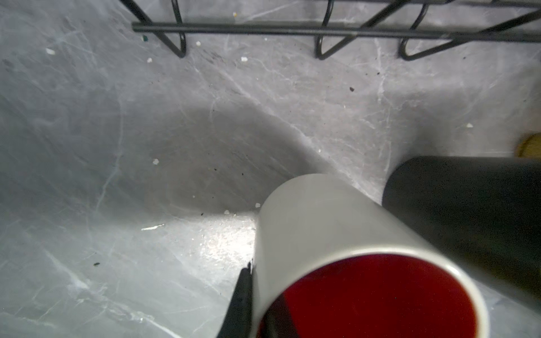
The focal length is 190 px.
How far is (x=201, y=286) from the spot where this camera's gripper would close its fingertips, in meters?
0.10

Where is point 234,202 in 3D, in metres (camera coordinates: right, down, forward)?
(-0.021, 0.025, 0.163)

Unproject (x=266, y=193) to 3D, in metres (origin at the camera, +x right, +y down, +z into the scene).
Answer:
(0.006, 0.019, 0.165)

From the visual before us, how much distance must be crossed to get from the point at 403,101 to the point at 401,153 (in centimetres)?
4.3

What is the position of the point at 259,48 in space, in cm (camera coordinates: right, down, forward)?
(0.0, -9.4, 15.3)

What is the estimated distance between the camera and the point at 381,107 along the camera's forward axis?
0.17 m

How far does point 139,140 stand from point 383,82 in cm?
21.1

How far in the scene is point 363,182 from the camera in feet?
0.57

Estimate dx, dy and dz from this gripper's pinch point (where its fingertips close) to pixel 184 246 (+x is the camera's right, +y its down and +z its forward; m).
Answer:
(-0.064, 0.009, 0.068)

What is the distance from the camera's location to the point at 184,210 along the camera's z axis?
0.524 ft

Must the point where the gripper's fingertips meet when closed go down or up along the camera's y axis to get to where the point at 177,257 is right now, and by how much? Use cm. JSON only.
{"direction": "down", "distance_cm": 1.9}

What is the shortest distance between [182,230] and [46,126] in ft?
0.42

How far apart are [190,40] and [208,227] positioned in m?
0.14

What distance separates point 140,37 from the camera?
144 mm

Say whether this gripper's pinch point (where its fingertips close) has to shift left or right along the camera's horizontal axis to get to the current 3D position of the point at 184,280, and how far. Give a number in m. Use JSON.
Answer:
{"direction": "left", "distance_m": 0.065}

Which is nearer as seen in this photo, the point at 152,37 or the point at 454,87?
the point at 152,37

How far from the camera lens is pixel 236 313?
65 mm

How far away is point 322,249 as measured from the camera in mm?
62

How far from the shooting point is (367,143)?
17.0cm

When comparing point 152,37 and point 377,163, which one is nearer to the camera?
point 152,37

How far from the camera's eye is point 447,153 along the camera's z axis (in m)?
0.18

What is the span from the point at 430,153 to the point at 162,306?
0.28 m

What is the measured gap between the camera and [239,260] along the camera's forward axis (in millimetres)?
168

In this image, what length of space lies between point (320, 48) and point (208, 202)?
15.2 centimetres
